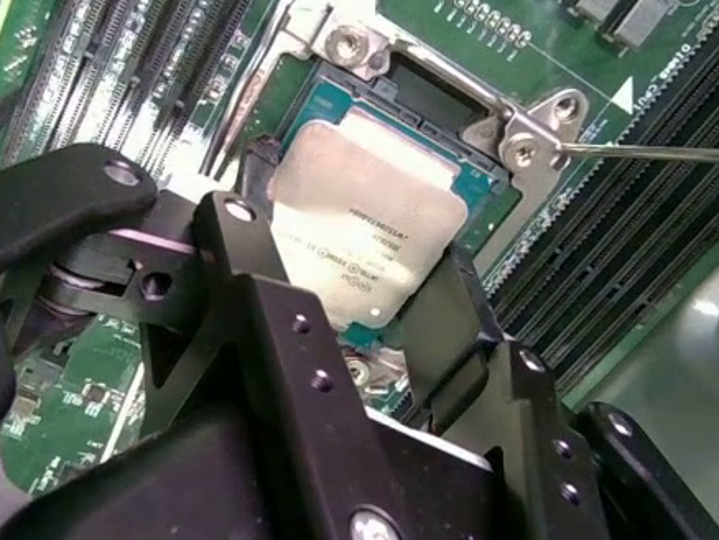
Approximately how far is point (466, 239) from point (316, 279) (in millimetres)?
38

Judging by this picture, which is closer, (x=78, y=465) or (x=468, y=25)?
(x=468, y=25)

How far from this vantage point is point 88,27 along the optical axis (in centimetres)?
12.7

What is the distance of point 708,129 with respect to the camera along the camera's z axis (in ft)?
0.505

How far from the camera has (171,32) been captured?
13.0 cm

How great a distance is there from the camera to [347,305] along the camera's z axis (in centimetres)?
15.6

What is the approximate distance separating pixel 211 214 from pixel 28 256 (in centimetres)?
3.5

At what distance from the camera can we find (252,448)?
0.242ft

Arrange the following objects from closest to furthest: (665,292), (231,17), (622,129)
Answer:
(231,17) → (622,129) → (665,292)

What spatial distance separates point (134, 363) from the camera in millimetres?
170

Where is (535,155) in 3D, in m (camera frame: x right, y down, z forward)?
(0.039, -0.025, 0.149)

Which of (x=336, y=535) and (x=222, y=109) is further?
(x=222, y=109)

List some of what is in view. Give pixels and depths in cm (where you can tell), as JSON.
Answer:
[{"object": "socket", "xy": [428, 81], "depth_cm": 14.2}, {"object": "thin wire lever", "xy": [691, 157]}, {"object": "cpu", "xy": [362, 206], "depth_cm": 14.6}]

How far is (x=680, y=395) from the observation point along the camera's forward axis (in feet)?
0.568

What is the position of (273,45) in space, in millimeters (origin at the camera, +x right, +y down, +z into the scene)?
(-18, -47, 134)

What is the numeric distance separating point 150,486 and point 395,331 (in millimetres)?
112

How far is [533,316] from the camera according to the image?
175 mm
